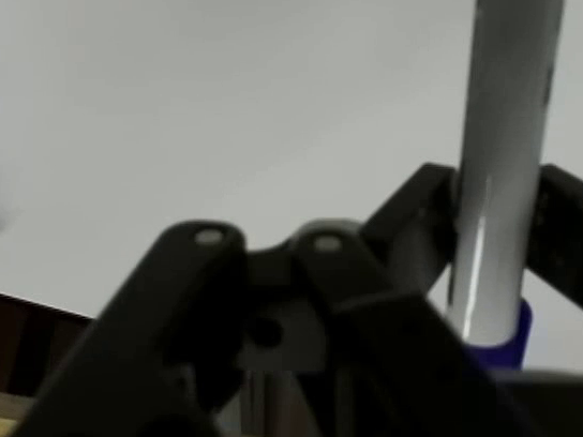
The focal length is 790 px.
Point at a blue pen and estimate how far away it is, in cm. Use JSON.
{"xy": [510, 105], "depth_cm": 14.3}
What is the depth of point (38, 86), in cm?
38.9
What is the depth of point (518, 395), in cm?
8.5
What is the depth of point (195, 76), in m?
0.38
